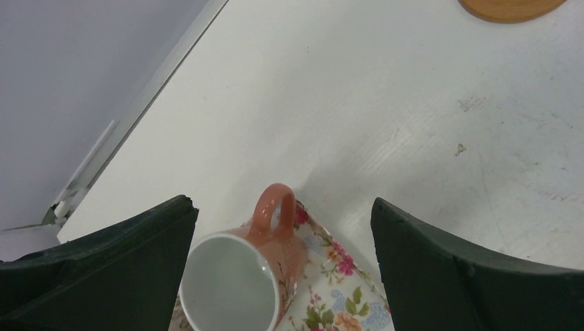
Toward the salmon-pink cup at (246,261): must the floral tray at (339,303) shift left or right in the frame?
left
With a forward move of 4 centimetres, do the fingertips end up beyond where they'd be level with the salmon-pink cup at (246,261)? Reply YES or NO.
YES
